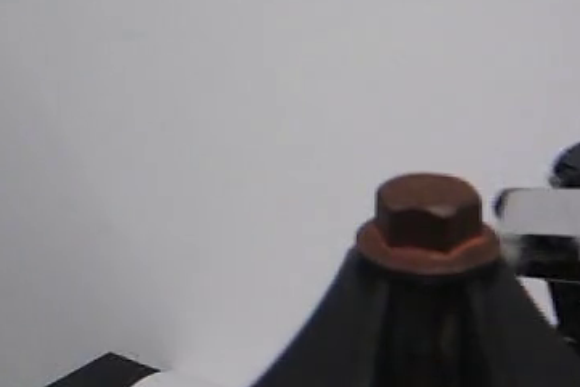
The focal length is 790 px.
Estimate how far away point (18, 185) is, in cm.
85.5
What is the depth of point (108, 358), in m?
0.838
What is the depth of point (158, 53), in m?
0.775
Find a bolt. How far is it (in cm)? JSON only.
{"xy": [428, 211], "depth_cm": 9.8}
